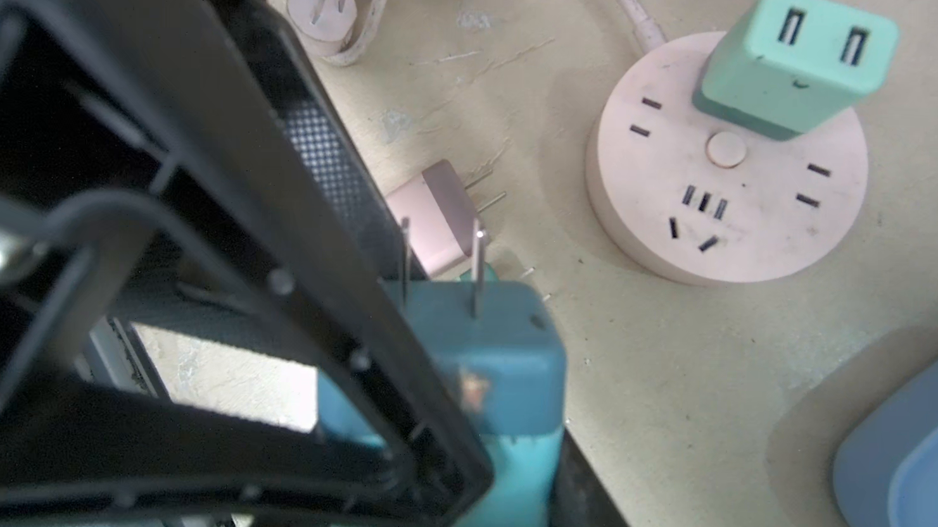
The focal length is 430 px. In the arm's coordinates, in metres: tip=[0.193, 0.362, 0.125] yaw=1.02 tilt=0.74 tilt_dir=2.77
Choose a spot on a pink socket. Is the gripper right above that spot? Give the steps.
Pink socket: pixel (757, 226)
Spot straight below the gripper: (470, 377)
Error right in the picture ≈ 0.116 m
Error up in the picture ≈ 0.057 m
Picture right, in the arm's axes = (cos(yaw), sin(yaw)) = (cos(1.02), sin(1.02)) = (0.523, 0.852)
Picture up, in the arm's axes = (-sin(yaw), cos(yaw)) = (-0.852, 0.523)
Move = error right × picture right + error up × picture up = 0.116 × (0.523, 0.852) + 0.057 × (-0.852, 0.523) = (0.012, 0.129) m
New position = tip + move = (0.193, 0.362) + (0.012, 0.129) = (0.205, 0.491) m
Length of the move = √(0.012² + 0.129²) = 0.130 m
Lined up (within 0.02 m)? 0.130 ≥ 0.02, so no
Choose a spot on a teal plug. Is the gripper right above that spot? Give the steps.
Teal plug: pixel (493, 345)
Spot straight below the gripper: (470, 377)
Error right in the picture ≈ 0.015 m
Error up in the picture ≈ 0.021 m
Picture right, in the arm's axes = (cos(yaw), sin(yaw)) = (cos(1.02), sin(1.02)) = (0.523, 0.852)
Picture up, in the arm's axes = (-sin(yaw), cos(yaw)) = (-0.852, 0.523)
Move = error right × picture right + error up × picture up = 0.015 × (0.523, 0.852) + 0.021 × (-0.852, 0.523) = (-0.010, 0.024) m
New position = tip + move = (0.193, 0.362) + (-0.010, 0.024) = (0.183, 0.386) m
Length of the move = √((-0.010)² + 0.024²) = 0.026 m
Lined up (within 0.02 m)? 0.026 ≥ 0.02, so no
